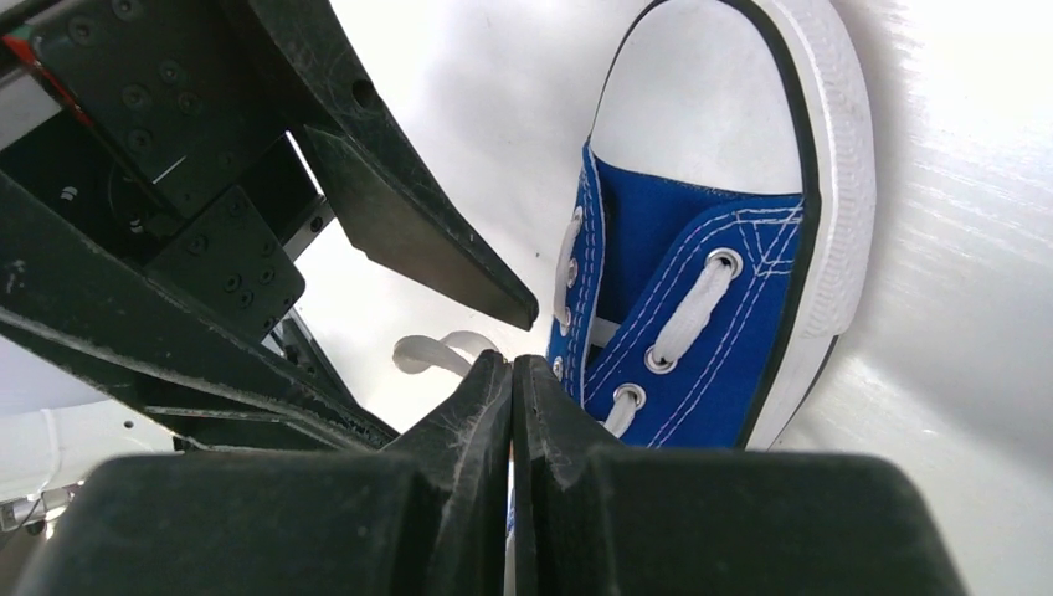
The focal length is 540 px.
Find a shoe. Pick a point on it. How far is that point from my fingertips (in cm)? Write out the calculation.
Where the fingertips would meet: pixel (513, 362), depth ≈ 14.9 cm
Shoe: pixel (710, 273), depth ≈ 14.7 cm
Forward = object depth - fingertip depth = 14.7 - 14.9 = -0.2 cm
Right of the fingertips ≈ 5.4 cm
Down from the fingertips ≈ -2.4 cm
Straight-line distance = √(forward² + right² + down²) = √((-0.2)² + 5.4² + (-2.4)²) = 5.9 cm
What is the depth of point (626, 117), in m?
0.15
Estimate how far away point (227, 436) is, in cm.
15.7
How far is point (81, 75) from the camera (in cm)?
11.2
